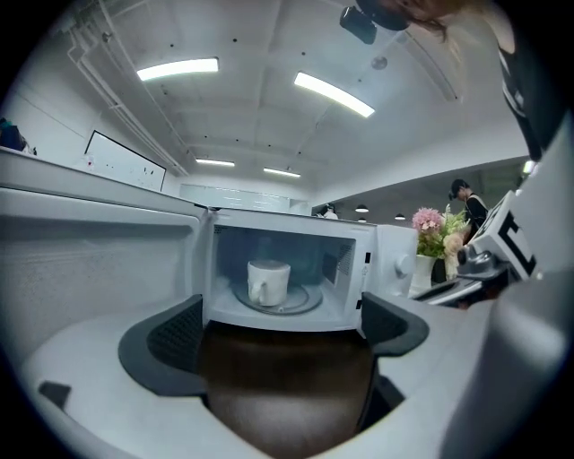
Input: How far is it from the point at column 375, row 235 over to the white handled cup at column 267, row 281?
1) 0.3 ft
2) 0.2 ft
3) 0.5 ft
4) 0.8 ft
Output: 4
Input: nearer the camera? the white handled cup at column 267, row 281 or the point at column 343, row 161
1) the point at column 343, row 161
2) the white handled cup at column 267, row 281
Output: 2
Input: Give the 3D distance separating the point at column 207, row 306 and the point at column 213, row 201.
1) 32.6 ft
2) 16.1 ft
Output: 2
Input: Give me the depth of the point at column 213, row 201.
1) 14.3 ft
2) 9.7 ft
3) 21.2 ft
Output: 1
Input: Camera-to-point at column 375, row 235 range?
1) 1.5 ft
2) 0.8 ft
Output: 2
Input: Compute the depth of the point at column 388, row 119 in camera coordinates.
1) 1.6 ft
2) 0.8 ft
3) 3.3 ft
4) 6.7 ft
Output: 4
